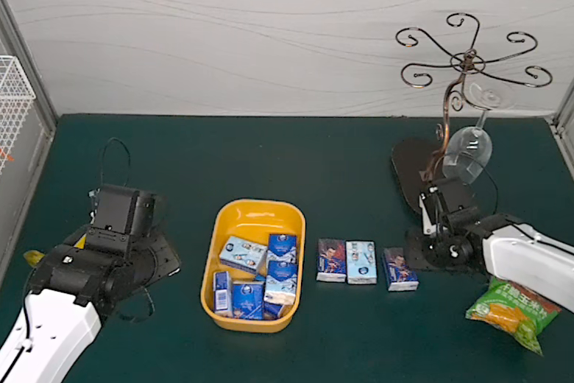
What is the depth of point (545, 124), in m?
1.253
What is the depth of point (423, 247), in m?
0.835
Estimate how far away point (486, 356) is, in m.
0.894
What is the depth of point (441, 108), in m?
0.989
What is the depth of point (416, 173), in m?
1.120
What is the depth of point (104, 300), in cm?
53.6
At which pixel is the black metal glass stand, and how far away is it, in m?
(417, 166), 1.115 m
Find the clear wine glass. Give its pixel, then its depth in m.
(467, 155), 0.907 m
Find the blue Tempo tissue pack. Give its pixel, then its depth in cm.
(246, 298), 90.0 cm
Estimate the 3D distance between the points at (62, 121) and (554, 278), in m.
1.066
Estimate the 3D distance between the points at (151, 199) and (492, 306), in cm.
59.8
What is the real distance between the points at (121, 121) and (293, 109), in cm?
39.4
